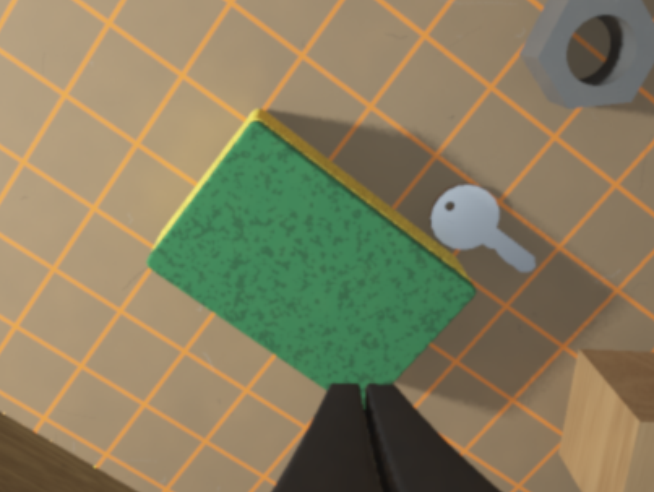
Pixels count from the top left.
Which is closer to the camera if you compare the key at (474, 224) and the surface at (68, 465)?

key at (474, 224)

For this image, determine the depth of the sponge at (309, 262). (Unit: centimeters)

24.8

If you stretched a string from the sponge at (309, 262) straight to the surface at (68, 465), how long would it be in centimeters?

61.0

